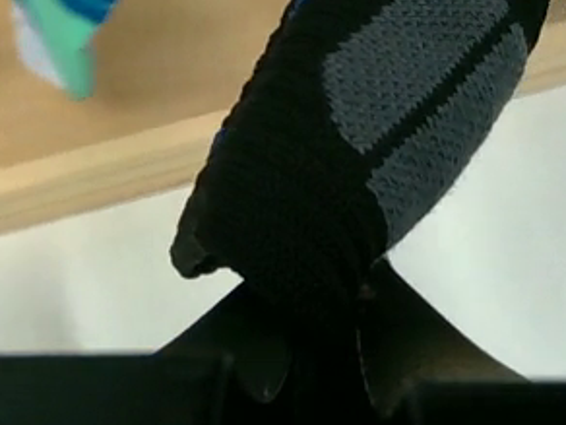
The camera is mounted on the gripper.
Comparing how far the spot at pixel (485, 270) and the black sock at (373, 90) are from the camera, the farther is the spot at pixel (485, 270).
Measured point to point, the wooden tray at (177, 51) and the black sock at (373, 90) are 44 centimeters apart.
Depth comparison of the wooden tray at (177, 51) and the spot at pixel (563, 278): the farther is the wooden tray at (177, 51).
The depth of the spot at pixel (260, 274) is 10 centimeters.
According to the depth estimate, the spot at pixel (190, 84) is 51 centimeters from the camera.
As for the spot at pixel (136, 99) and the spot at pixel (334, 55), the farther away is the spot at pixel (136, 99).
